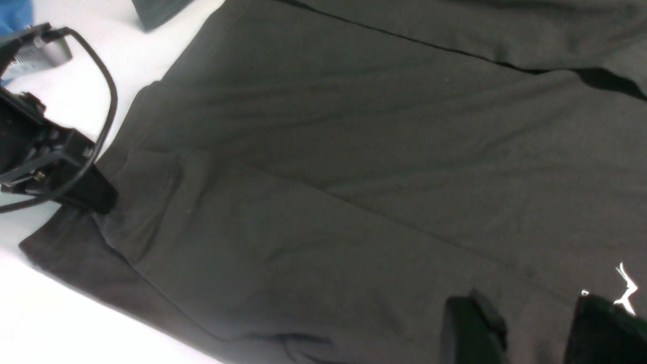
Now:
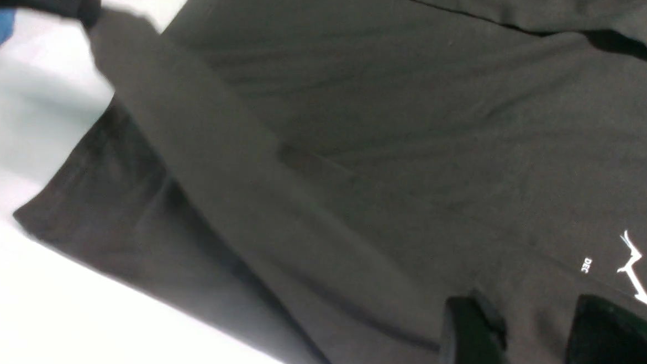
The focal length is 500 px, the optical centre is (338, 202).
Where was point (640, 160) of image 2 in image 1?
[633, 194]
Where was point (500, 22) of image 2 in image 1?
[494, 60]
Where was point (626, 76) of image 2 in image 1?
[617, 112]
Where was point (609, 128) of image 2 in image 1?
[602, 163]
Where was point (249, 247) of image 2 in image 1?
[251, 278]
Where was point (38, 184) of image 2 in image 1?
[43, 217]
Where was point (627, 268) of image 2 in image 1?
[623, 300]
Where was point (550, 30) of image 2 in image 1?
[543, 68]
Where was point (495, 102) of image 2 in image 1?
[491, 137]
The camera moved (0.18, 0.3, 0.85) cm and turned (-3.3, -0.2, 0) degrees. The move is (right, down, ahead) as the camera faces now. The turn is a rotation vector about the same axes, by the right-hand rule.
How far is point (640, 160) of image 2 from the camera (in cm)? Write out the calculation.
Same point in image 1: (633, 194)
Lens distortion: small
With the camera's turn undone = (633, 194) rotated by (3.3, 0.2, 0) degrees = (636, 165)
Parallax in y = 165 - 160 = 5 px, too small to triangulate
Depth by eye ≈ 37.5 cm
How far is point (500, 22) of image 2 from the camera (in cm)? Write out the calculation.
Same point in image 1: (494, 60)
Lens distortion: small
With the camera's turn undone = (494, 60) rotated by (3.3, 0.2, 0) degrees = (499, 28)
Parallax in y = 28 - 22 = 6 px, too small to triangulate
Depth by eye ≈ 44.2 cm
